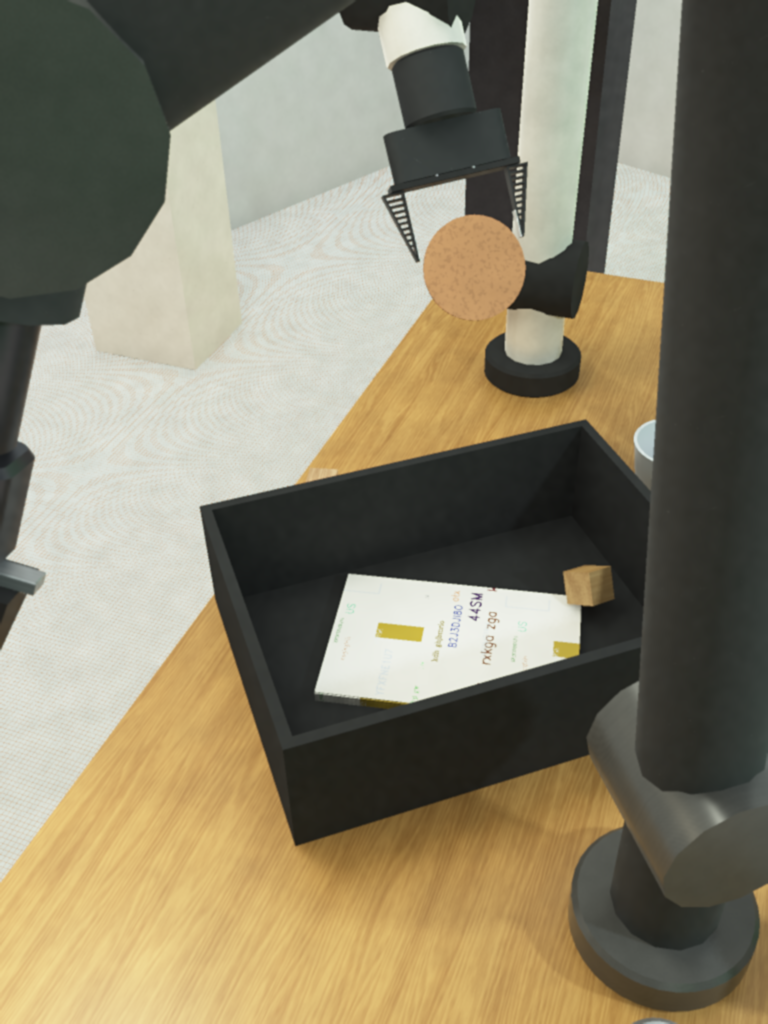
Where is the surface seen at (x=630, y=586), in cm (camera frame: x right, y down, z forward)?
(24.4, 7.4, 104.6)

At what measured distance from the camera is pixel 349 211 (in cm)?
392.6

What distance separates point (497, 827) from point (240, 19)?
26.36 inches

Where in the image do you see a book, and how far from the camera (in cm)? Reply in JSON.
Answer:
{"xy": [437, 639], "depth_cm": 98.8}

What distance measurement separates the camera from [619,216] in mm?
3839

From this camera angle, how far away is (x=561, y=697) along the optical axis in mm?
835

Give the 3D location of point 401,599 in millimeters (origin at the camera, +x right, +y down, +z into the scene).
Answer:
(17, 85, 1031)

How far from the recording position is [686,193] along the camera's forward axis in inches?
15.84

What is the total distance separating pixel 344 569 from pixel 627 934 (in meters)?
0.465

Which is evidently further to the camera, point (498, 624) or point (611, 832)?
point (498, 624)

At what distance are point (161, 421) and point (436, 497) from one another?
6.353 feet

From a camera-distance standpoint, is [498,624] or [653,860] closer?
[653,860]

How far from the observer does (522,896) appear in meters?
0.797

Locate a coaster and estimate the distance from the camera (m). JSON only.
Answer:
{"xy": [474, 267], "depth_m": 0.959}

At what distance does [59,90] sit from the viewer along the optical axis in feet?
1.068

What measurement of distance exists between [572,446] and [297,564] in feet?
1.000

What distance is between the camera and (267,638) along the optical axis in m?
1.009

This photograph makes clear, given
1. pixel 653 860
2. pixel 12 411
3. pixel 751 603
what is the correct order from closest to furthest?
pixel 12 411, pixel 751 603, pixel 653 860

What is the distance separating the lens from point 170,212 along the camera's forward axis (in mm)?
2763
